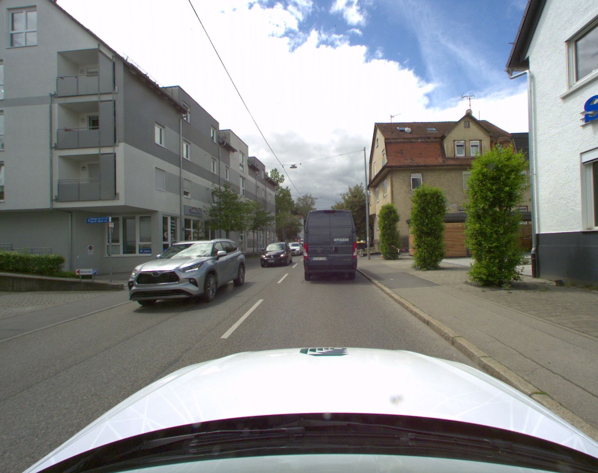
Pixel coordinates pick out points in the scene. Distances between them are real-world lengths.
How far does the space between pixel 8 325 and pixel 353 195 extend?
122 ft

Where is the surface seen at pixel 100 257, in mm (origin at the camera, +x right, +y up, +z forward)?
(-12653, -1369, 19457)

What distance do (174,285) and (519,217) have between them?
365 inches

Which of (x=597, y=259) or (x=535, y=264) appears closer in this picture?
(x=597, y=259)

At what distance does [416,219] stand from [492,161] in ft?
16.8

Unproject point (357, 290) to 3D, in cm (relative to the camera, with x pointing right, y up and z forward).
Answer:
(188, -168, 891)

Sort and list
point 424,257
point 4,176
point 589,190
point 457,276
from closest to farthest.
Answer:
point 589,190 → point 457,276 → point 424,257 → point 4,176

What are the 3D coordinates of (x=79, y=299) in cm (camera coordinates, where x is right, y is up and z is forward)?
(-685, -195, 957)

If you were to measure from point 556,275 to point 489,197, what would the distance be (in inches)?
122

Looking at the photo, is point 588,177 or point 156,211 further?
point 156,211

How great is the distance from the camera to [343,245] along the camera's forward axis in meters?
10.5

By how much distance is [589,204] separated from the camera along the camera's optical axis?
6.79 meters

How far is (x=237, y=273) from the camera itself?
1036cm

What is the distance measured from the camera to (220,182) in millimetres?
27840

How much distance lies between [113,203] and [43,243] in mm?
5826

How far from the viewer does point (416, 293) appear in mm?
7290

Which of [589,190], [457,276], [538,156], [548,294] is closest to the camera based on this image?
[548,294]

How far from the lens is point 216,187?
27099 mm

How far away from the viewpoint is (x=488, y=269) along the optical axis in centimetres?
730

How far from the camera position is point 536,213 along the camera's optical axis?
8303 mm

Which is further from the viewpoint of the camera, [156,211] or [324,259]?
[156,211]

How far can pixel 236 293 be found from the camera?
914cm

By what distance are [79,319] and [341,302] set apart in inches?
238
